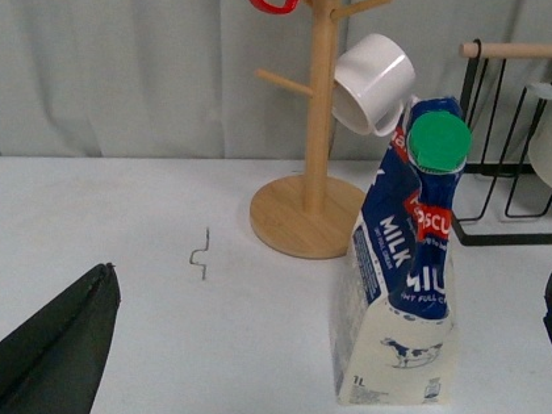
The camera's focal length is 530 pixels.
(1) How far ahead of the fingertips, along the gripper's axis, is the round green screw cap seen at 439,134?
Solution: Approximately 6.3 inches.
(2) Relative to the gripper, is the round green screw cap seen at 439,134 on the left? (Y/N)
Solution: N.
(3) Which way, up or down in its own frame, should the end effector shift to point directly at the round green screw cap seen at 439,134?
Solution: Down.
